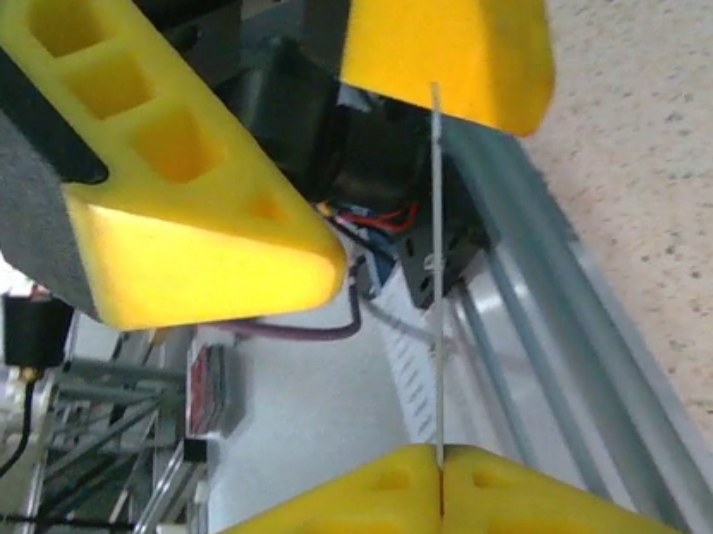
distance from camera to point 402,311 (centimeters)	44.5
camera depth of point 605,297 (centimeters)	28.4
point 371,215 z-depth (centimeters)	44.4
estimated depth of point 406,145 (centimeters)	42.3
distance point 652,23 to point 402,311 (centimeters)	23.4
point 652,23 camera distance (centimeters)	28.9
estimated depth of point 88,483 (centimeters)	351.7
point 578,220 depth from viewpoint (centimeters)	30.9
